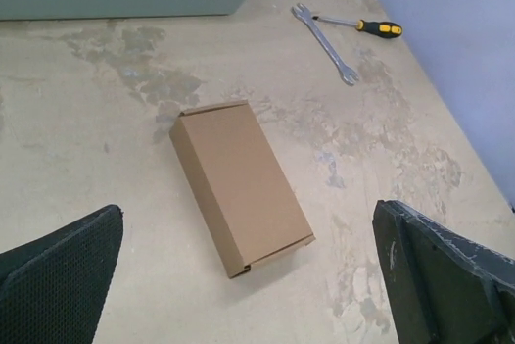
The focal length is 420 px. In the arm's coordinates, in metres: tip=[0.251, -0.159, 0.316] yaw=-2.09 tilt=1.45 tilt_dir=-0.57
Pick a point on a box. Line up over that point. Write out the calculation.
Box: at (248, 205)
Spot straight below the gripper: (116, 336)
Error right in the image ≈ 0.100 m
Error up in the image ≈ 0.127 m
Image right, in the arm's axes = (cos(yaw), sin(yaw)) = (cos(-2.09), sin(-2.09)) = (-0.496, -0.868)
Image up, in the arm's axes = (-sin(yaw), cos(yaw)) = (0.868, -0.496)
Move = error right · image right + error up · image up = 0.100 · (-0.496, -0.868) + 0.127 · (0.868, -0.496) = (0.061, -0.150) m
New position = tip + move = (0.251, -0.159) + (0.061, -0.150) = (0.312, -0.309) m
Distance to move = √(0.061² + (-0.150)²) = 0.162 m
Lined up before moving (within 0.02 m)? 0.162 ≥ 0.02, so no
